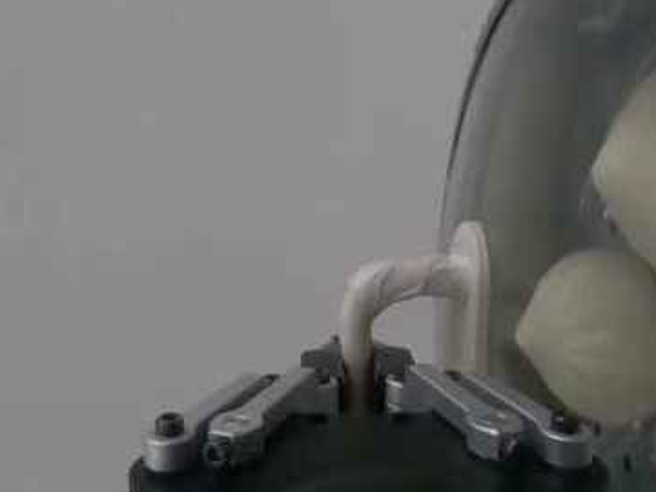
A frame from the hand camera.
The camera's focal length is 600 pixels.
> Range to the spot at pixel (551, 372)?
It's roughly 28.0 centimetres from the lens.
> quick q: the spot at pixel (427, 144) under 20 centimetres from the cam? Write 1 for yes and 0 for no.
0
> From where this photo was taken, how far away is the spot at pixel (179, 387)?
The camera is 50.6 centimetres from the spot at pixel (179, 387).
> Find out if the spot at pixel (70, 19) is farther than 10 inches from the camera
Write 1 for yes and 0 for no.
1
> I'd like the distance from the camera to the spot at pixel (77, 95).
49.0 centimetres, roughly.
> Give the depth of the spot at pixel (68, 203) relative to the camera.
49.4 centimetres or so.
